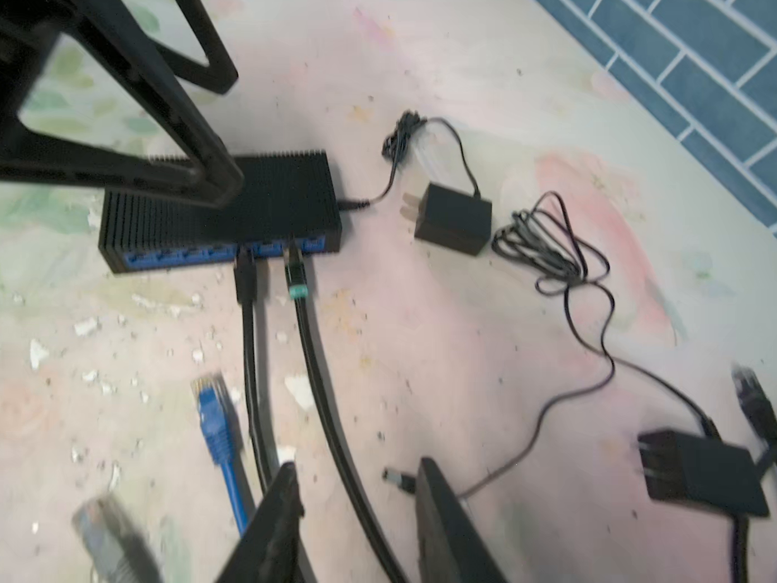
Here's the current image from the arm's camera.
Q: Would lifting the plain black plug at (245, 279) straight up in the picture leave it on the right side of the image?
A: no
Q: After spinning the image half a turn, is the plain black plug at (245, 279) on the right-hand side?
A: yes
